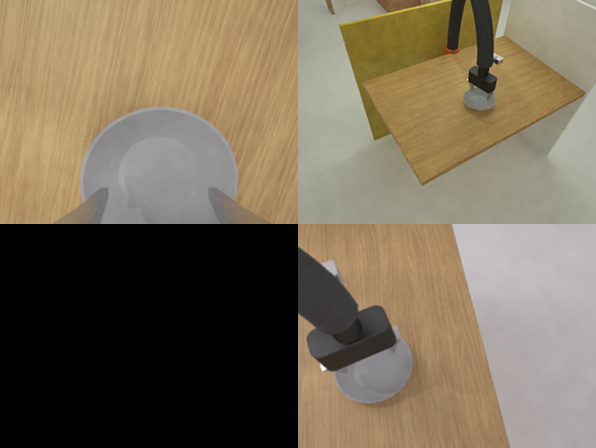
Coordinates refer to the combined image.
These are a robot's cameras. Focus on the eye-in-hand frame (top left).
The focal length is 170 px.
What's the depth of the spot at pixel (282, 209) in this frame?
=> Approximately 0.205 m.
What's the depth of the plate located at (159, 168) in this frame?
=> Approximately 0.189 m.
What's the depth of the spot at pixel (77, 112) in this frame?
=> Approximately 0.182 m.
What's the depth of the spot at pixel (278, 34) in this frame?
=> Approximately 0.175 m.
